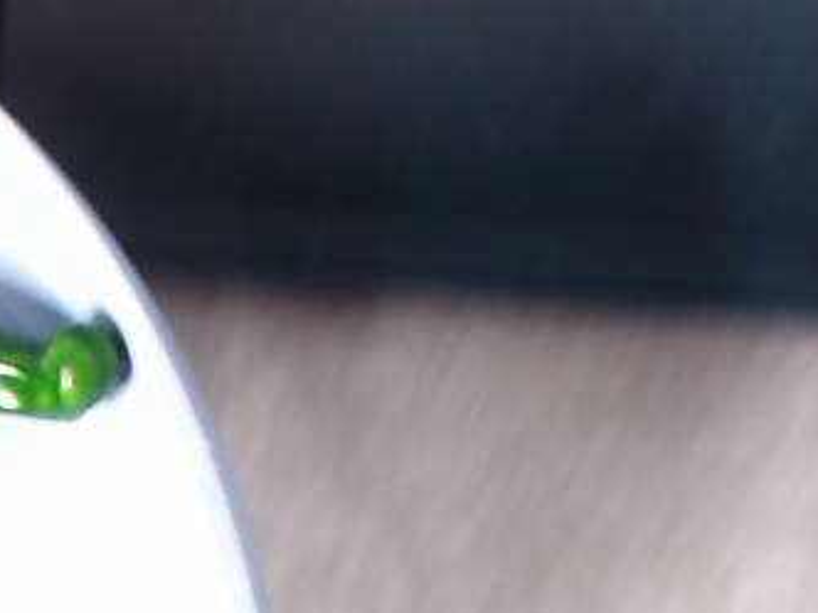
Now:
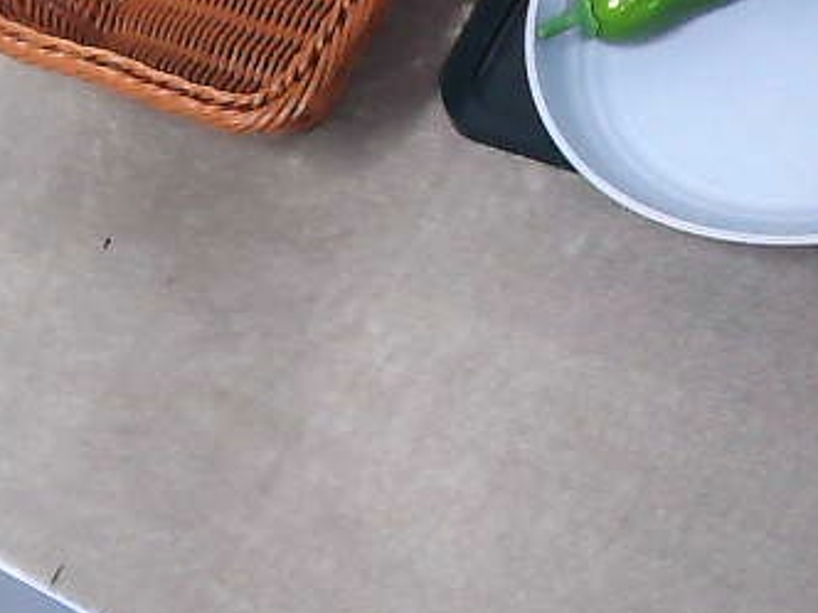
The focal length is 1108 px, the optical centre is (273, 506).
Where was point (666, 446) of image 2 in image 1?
out of view
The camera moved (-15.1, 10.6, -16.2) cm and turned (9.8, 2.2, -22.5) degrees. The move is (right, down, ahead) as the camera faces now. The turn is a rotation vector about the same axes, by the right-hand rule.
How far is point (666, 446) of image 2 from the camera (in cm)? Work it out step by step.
Same point in image 1: out of view, so can't triangulate
Depth by eye ≈ 38.7 cm
